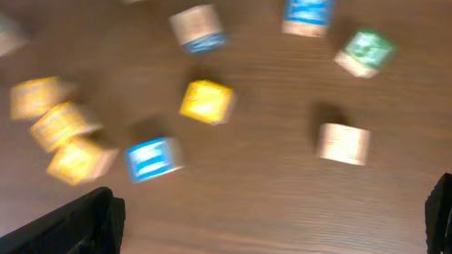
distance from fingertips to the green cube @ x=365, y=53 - 21 centimetres.
